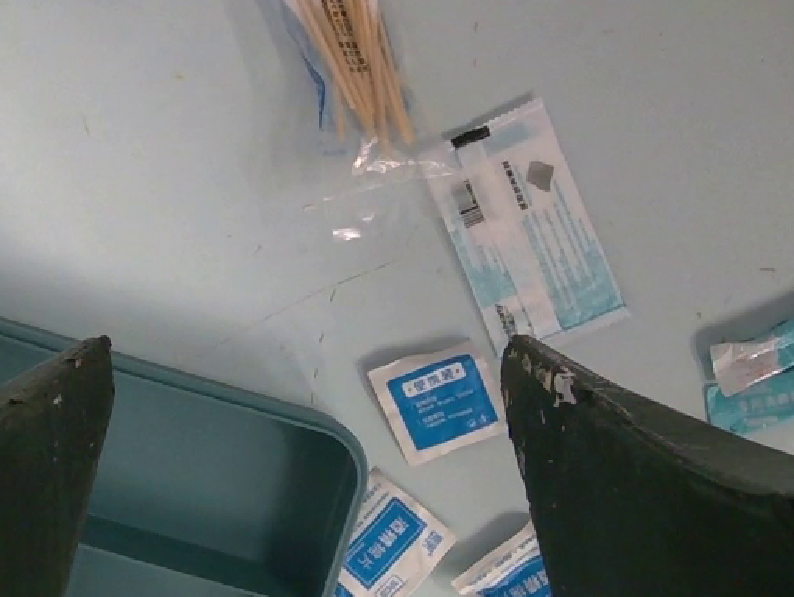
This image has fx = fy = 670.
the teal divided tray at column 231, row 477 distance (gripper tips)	16.4 centimetres
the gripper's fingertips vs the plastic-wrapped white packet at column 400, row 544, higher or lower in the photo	higher
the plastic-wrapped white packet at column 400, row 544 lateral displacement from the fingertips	right 4.1 centimetres
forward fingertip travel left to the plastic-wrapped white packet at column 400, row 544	1.6 centimetres
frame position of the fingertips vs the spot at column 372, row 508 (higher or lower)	higher
